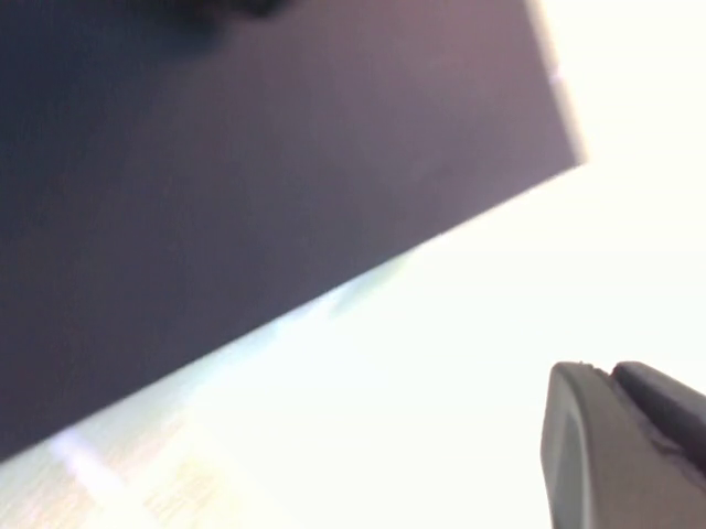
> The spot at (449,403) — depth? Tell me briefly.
Close to 6.7 inches.
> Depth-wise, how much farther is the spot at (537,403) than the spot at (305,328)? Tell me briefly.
Around 1.6 inches, I think.
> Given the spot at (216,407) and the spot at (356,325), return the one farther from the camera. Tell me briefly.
Farther: the spot at (356,325)
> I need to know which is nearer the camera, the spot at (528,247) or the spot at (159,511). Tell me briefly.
The spot at (159,511), it seems.
